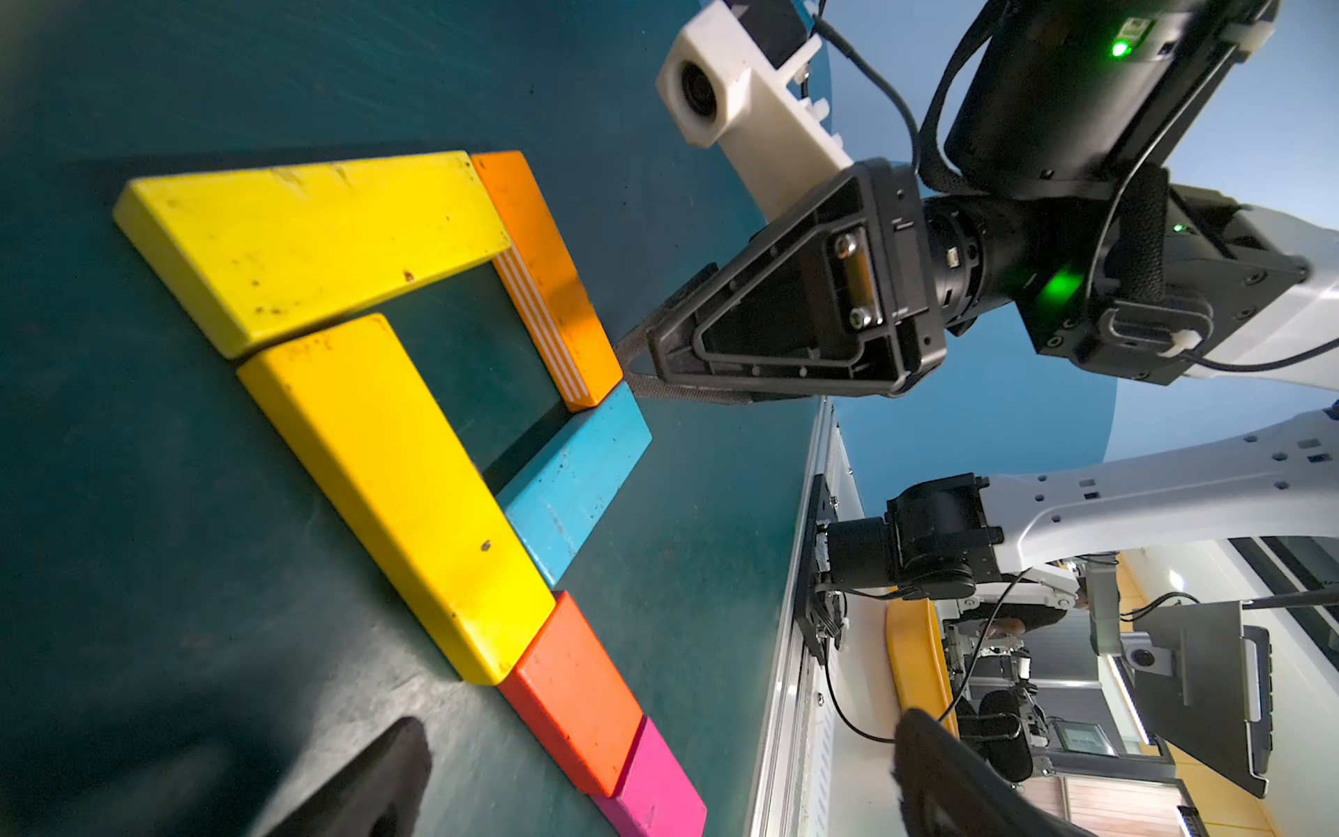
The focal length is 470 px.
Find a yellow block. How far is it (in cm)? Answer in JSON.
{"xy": [341, 393], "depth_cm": 10.3}
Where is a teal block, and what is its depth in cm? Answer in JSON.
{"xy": [555, 501], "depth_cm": 15.4}
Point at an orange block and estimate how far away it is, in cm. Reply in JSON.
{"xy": [537, 268], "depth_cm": 16.3}
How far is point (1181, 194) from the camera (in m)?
0.181
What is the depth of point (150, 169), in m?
0.092
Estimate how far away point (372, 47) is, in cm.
13.7
